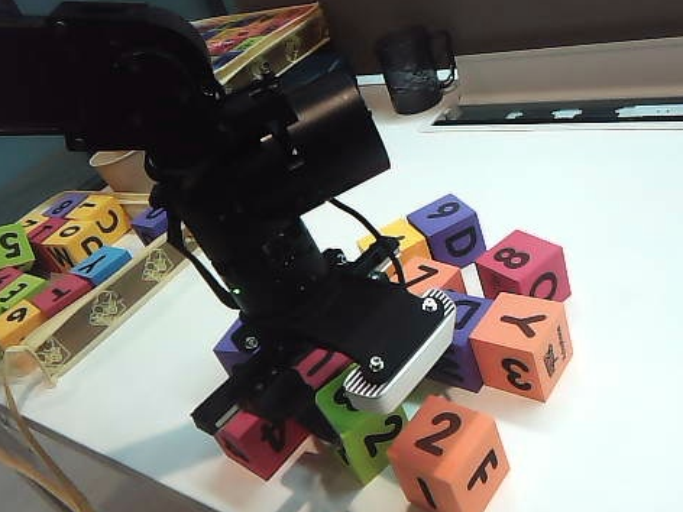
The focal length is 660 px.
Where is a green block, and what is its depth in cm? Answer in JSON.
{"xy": [3, 248], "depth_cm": 80.6}
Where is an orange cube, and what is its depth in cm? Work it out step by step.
Location: (521, 342)
Edges: (475, 329), (571, 358)
Size in the image = √((571 - 475)² + (358 - 329)²) = 100 px
Actual size ≈ 7.4 cm
Distance = focal length · actual size / size in the image = 660 · 7.4 / 100 = 48.8 cm
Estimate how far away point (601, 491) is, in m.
0.398
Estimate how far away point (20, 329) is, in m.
0.676
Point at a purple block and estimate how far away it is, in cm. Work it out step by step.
Location: (450, 227)
Edges: (428, 246), (475, 214)
Size in the image = √((475 - 428)² + (246 - 214)²) = 57 px
Actual size ≈ 5.2 cm
Distance = focal length · actual size / size in the image = 660 · 5.2 / 57 = 60.2 cm
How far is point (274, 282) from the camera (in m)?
0.362
